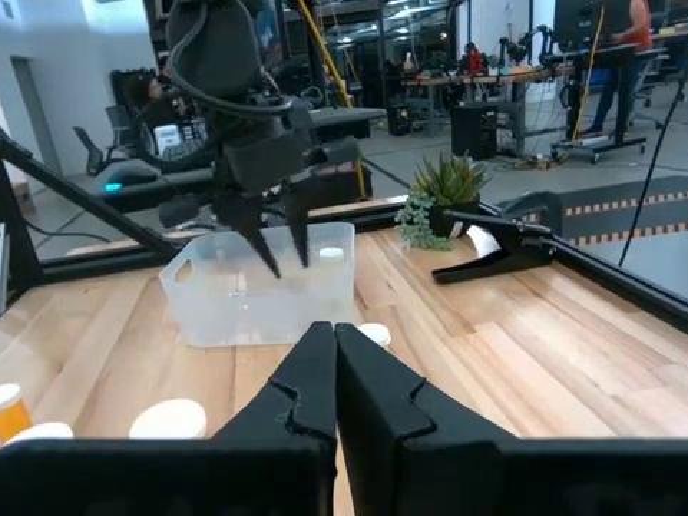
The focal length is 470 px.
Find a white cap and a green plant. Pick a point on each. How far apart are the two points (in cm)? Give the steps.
White cap: pixel (174, 420), depth ≈ 27.8 cm
Green plant: pixel (450, 181), depth ≈ 63.6 cm
Gap in the image plane ≈ 35.3 cm
Depth gap = 63.6 - 27.8 = 35.8 cm
Distance = √(gap in the image plane² + depth gap²) = √(35.3² + 35.8²) = 50.3 cm
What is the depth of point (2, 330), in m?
0.592
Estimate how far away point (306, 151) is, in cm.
36.0
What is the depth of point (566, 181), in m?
3.866
